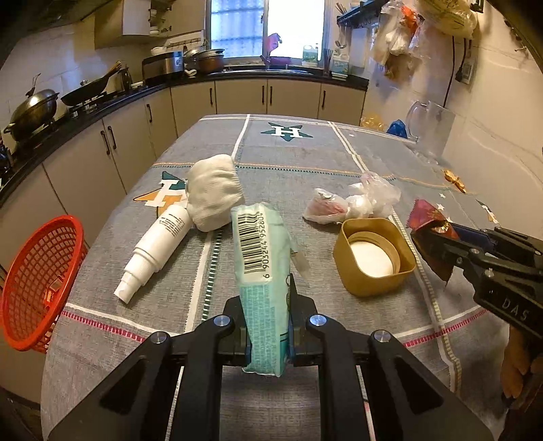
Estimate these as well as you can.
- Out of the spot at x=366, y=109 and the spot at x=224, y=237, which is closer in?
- the spot at x=224, y=237
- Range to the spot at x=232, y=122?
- 44.0 cm
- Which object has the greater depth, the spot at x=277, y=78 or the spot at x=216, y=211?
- the spot at x=277, y=78
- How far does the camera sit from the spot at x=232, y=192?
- 17.3 cm
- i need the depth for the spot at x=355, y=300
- 15.2 cm
